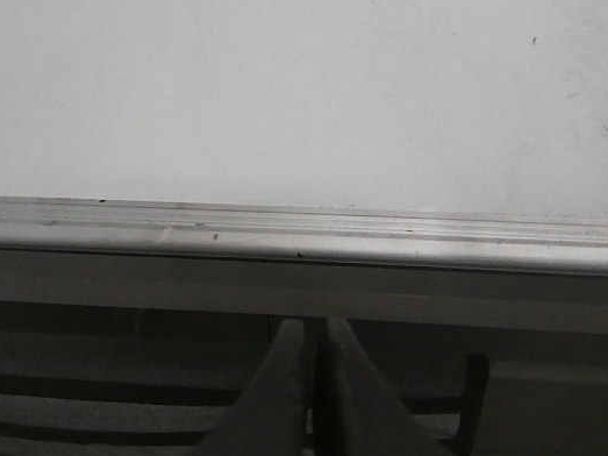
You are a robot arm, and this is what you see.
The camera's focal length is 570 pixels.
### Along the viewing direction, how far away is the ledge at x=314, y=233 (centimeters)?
23 cm

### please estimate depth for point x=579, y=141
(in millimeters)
214 mm

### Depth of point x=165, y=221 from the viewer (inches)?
9 in

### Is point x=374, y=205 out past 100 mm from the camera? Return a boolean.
true

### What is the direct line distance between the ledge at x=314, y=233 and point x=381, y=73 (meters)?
0.07 m

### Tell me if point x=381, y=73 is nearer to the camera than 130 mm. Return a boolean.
false

